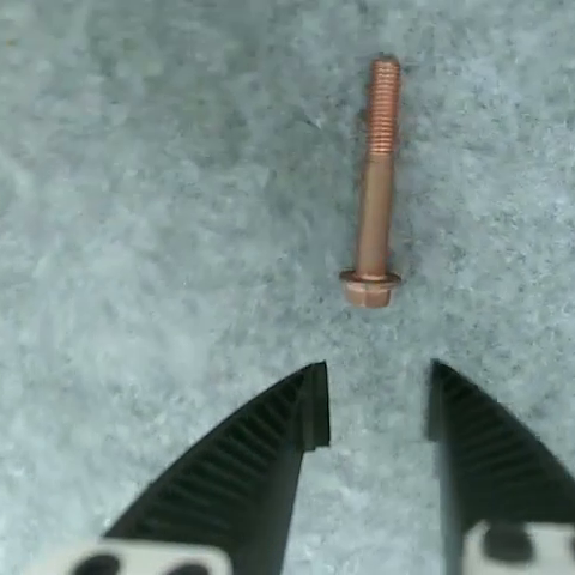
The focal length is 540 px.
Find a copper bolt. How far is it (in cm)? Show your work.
Pixel: (374, 181)
Endpoints: (369, 307), (371, 62)
Size in the image = sqrt((371 - 369)**2 + (307 - 62)**2) = 245 px
Real size ~ 7.5 cm
Depth = focal length * real size / size in the image = 540 * 7.5 / 245 = 16.5 cm
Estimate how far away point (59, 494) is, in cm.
22.1
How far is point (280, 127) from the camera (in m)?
0.172
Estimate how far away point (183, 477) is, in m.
0.092
